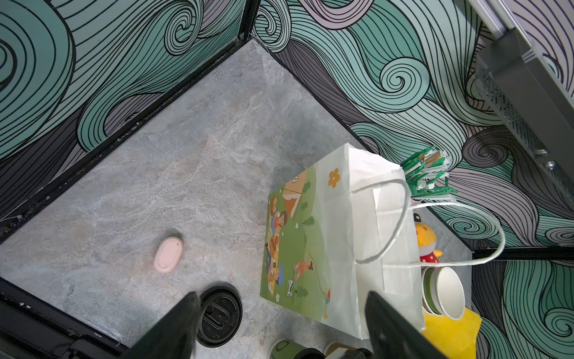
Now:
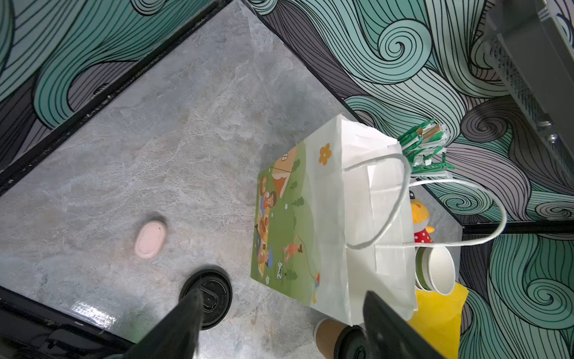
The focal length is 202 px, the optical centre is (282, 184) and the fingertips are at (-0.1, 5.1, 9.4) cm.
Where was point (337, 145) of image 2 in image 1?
[345, 170]
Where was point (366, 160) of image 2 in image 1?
[371, 184]
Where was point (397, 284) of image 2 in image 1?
[405, 303]
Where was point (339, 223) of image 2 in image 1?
[348, 241]
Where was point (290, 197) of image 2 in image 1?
[300, 217]
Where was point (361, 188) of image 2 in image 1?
[368, 209]
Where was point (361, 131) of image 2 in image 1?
[366, 157]
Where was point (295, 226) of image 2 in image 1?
[305, 244]
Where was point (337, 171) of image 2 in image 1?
[345, 194]
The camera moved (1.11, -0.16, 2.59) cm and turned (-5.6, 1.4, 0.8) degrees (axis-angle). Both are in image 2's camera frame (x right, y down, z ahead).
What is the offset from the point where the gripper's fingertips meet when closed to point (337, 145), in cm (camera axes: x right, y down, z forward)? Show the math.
Match in image 1: (345, 170)
Lens distortion: small
With the camera's turn undone = (345, 170) rotated by (5.6, -1.4, -0.8) degrees = (340, 149)
Disparity in y = 149 - 145 = 4 px, too small to triangulate
Depth by eye: about 23.2 cm
Right of the camera: about 6.3 cm
Down from the camera: about -4.2 cm
Offset = (right, down, depth) - fingertips = (6.3, -4.2, 23.2) - (-0.1, 5.1, 9.4) = (6.4, -9.3, 13.8) cm
Between the fingers? no
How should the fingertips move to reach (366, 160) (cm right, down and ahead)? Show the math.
Match in image 1: (371, 184)
Lens distortion: small
With the camera's turn undone = (371, 184) rotated by (5.6, -1.4, -0.8) degrees = (365, 163)
Disparity in y = 163 - 160 = 3 px, too small to triangulate
Depth by eye: about 29.5 cm
Right of the camera: about 12.2 cm
Down from the camera: about -3.3 cm
Offset = (right, down, depth) - fingertips = (12.2, -3.3, 29.5) - (-0.1, 5.1, 9.4) = (12.3, -8.4, 20.1) cm
Between the fingers? no
